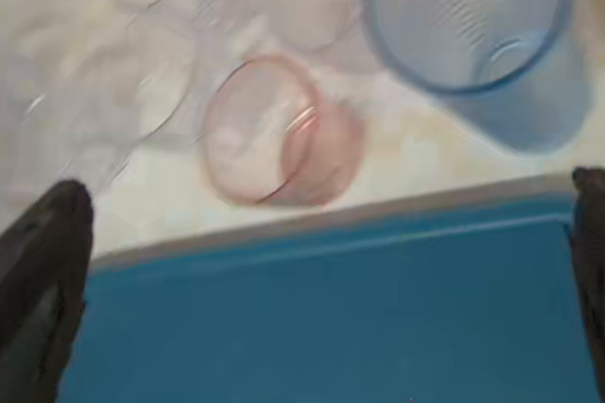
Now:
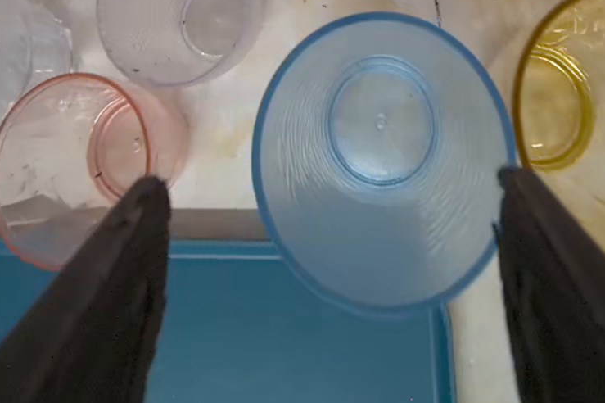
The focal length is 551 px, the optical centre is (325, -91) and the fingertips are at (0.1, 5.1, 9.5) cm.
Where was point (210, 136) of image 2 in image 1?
[379, 136]
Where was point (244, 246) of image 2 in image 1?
[407, 223]
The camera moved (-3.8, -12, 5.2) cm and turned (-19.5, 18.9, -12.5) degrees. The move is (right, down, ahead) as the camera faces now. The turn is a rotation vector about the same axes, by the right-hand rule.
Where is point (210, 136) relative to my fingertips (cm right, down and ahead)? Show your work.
Match in image 1: (379, 136)
Lens distortion: small
With the camera's turn undone = (379, 136) rotated by (19.5, -18.9, 12.5) degrees = (168, -73)
Disparity in y = -73 - 136 = -209 px
Pixels from centre = -73 - (-91) = 18 px
Depth = (focal length × move down - pixels from centre × move ahead) / disparity = (551 × (-12) - 18 × 5.2) / (-209) = (-6612 - 93.6) / (-209) = -6705.6 / (-209) = 32.1 cm
Right of the camera ≈ -6.7 cm
Down from the camera ≈ 12.4 cm
Offset = (right, down, depth) - fingertips = (-6.7, 12.4, 32.1) - (0.1, 5.1, 9.5) = (-6.8, 7.3, 22.6) cm
Between the fingers? no
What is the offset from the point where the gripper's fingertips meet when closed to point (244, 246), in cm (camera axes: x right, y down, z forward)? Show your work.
Match in image 1: (407, 223)
Lens distortion: small
With the camera's turn undone = (407, 223) rotated by (19.5, -18.9, 12.5) degrees = (180, 2)
Disparity in y = 2 - 246 = -244 px
Pixels from centre = 2 - (-91) = 93 px
Depth = (focal length × move down - pixels from centre × move ahead) / disparity = (551 × (-12) - 93 × 5.2) / (-244) = (-6612 - 483.6) / (-244) = -7095.6 / (-244) = 29.1 cm
Right of the camera ≈ -4.3 cm
Down from the camera ≈ 16.7 cm
Offset = (right, down, depth) - fingertips = (-4.3, 16.7, 29.1) - (0.1, 5.1, 9.5) = (-4.4, 11.6, 19.6) cm
Between the fingers? no
